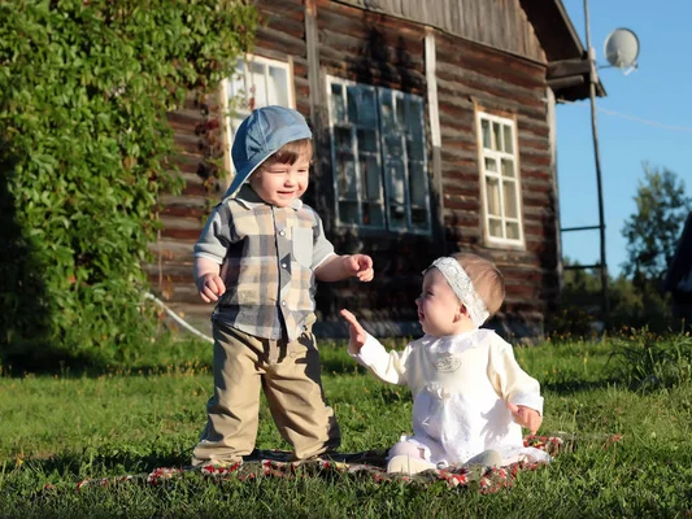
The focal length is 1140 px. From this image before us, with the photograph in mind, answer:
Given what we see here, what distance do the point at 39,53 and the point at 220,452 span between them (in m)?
6.37

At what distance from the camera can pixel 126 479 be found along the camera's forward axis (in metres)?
4.28

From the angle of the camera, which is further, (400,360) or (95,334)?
(95,334)

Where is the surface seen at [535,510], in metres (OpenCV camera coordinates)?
(0.60, 0.79, 3.57)

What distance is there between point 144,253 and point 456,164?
625 cm

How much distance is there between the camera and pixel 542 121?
1780cm

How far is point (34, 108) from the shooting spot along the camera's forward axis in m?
9.92

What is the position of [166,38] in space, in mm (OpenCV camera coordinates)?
(-1769, -2185, 11210)

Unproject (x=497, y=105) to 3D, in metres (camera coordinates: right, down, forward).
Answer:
(2.25, -2.28, 16.80)

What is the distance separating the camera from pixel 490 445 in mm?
4442

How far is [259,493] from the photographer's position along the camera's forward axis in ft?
13.1

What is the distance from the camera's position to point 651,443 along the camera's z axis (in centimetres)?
489

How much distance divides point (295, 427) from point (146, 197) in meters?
6.46

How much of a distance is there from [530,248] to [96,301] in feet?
28.3

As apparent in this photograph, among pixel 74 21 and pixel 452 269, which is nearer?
pixel 452 269

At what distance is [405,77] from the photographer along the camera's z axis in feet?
49.6

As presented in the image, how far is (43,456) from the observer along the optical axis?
234 inches

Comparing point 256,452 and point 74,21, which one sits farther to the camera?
point 74,21

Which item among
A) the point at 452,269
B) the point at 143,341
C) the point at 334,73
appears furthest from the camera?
the point at 334,73

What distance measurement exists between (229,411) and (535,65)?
14162 millimetres

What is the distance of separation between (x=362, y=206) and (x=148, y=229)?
3873mm

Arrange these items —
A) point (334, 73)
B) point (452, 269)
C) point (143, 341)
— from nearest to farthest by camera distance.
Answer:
1. point (452, 269)
2. point (143, 341)
3. point (334, 73)

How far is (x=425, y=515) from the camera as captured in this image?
3467 mm
